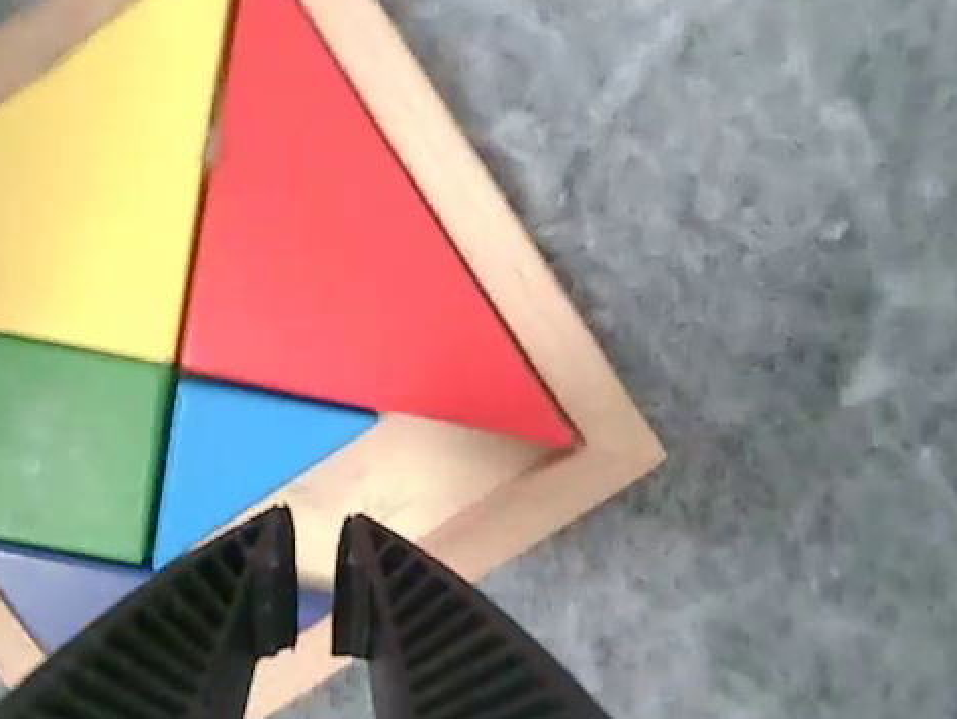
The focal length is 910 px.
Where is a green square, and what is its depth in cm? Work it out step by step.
Location: (57, 444)
Opposite edges: (40, 547), (72, 349)
Size in the image = √((72 - 40)² + (547 - 349)²) = 201 px
Physical size ≈ 3.6 cm
Depth = focal length × physical size / size in the image = 910 × 3.6 / 201 = 16.3 cm
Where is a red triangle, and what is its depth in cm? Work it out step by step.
Location: (326, 254)
Opposite edges: (180, 340), (416, 190)
Size in the image = √((416 - 180)² + (340 - 190)²) = 280 px
Physical size ≈ 4.7 cm
Depth = focal length × physical size / size in the image = 910 × 4.7 / 280 = 15.3 cm
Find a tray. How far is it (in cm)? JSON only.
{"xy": [436, 175], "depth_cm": 15.0}
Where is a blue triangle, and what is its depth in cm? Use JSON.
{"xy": [245, 466], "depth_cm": 15.9}
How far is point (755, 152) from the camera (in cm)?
15.6
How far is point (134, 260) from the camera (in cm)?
15.2
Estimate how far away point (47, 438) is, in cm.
15.7
